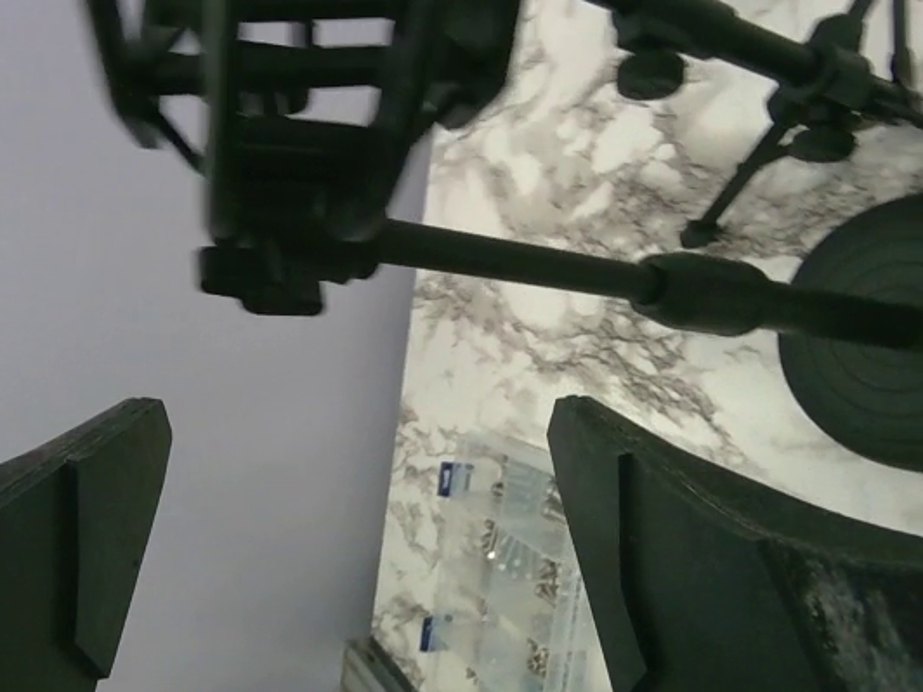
Looking at the image, is the round-base stand at pixel (870, 396) situated on the gripper's left or right?
Right

pointing line of jaws within 0.031 m of the tripod stand at pixel (299, 188)
No

